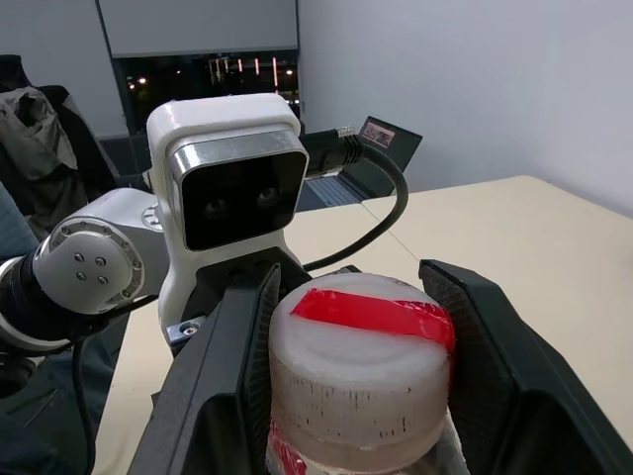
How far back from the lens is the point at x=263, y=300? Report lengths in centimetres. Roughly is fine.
8 cm.
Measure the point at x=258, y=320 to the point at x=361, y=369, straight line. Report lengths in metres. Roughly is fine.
0.02 m.
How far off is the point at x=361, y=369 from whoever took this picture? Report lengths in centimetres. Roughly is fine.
7 cm.
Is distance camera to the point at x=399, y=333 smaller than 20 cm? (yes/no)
Yes.
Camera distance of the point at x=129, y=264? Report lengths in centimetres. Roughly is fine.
22 cm.
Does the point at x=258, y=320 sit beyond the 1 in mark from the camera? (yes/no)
Yes.
